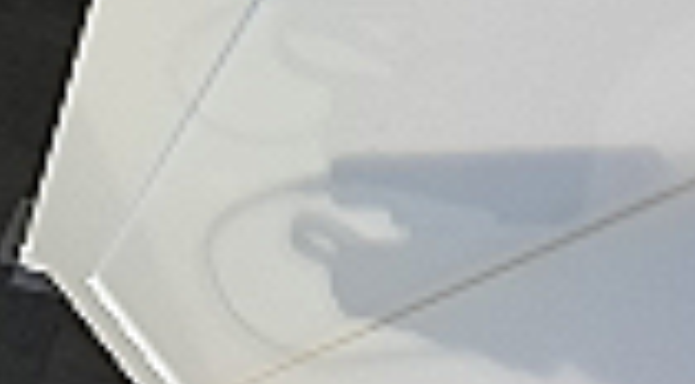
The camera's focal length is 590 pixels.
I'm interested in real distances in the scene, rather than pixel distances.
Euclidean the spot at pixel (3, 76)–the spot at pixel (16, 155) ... 14.2 centimeters
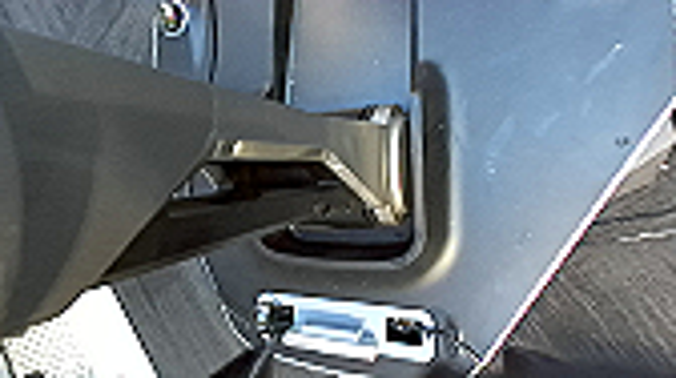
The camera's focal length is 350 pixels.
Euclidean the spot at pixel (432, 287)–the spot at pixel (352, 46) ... 32.0 centimeters
